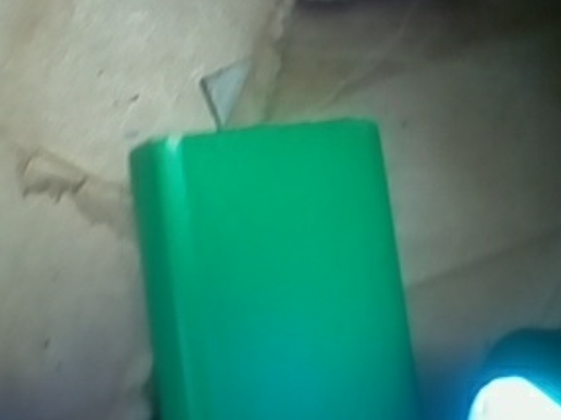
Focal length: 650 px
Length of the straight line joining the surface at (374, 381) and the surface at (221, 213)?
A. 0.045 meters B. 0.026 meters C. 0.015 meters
B
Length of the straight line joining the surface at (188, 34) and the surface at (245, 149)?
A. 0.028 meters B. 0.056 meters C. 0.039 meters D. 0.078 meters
A
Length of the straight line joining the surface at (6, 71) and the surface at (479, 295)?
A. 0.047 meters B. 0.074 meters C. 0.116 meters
B
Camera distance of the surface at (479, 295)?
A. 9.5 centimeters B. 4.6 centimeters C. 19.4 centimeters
A
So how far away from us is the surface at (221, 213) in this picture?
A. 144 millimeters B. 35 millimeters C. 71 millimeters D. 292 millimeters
C
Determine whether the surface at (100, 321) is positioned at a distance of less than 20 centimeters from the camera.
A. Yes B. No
A
